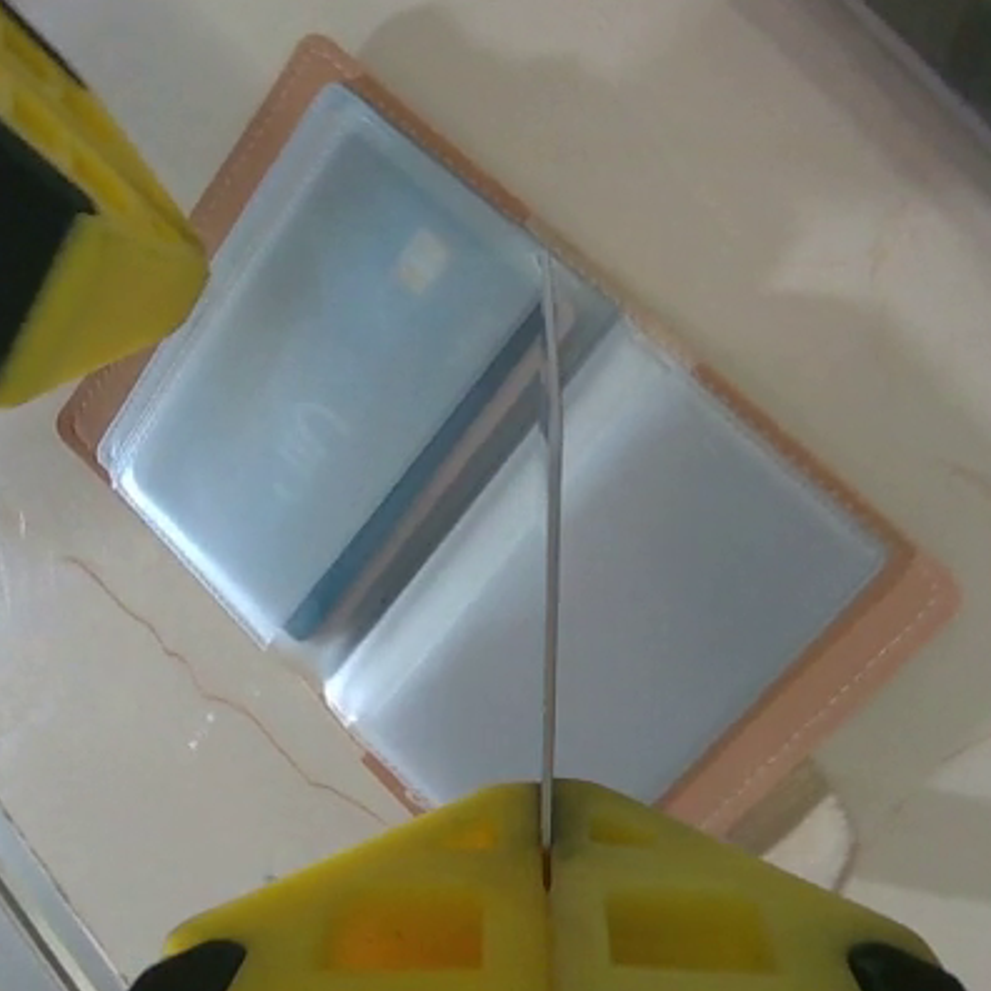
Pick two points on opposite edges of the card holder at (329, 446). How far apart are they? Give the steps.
True size ≈ 9.6 cm
Opposite edges: (320, 684), (643, 311)
Size in pixels = √((643 - 320)² + (684 - 311)²) = 493 px
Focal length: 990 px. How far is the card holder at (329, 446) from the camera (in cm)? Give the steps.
Distance = focal length × true size / size in pixels = 990 × 9.6 / 493 = 19.3 cm
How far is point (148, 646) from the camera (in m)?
0.22
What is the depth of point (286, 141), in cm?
19.4
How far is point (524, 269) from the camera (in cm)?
17.5
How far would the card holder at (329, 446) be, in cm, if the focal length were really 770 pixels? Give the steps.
Distance = focal length × true size / size in pixels = 770 × 9.6 / 493 = 15.0 cm
